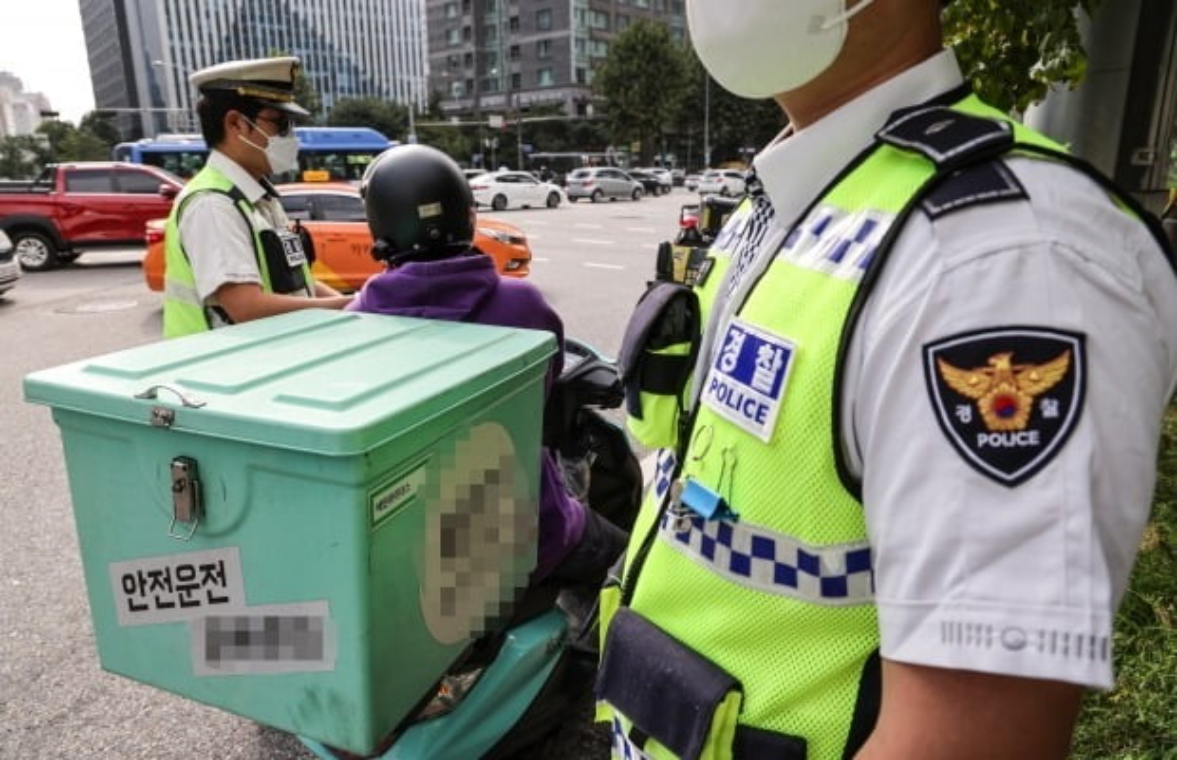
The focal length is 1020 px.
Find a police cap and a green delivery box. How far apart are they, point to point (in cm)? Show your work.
Police cap: at (253, 82), depth ~ 257.8 cm
Green delivery box: at (302, 508), depth ~ 119.9 cm
Difference in the image plane ~ 103.2 cm
Depth difference = 257.8 - 119.9 = 137.9 cm
Total distance = sqrt(difference in the image plane**2 + depth difference**2) = sqrt(103.2**2 + 137.9**2) = 172.2 cm
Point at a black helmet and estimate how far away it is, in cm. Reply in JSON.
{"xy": [416, 204], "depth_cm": 188.7}
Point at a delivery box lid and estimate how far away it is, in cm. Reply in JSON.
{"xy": [302, 379], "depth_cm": 131.2}
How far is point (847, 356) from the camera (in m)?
0.929
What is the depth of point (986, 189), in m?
0.894
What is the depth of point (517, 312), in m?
1.887
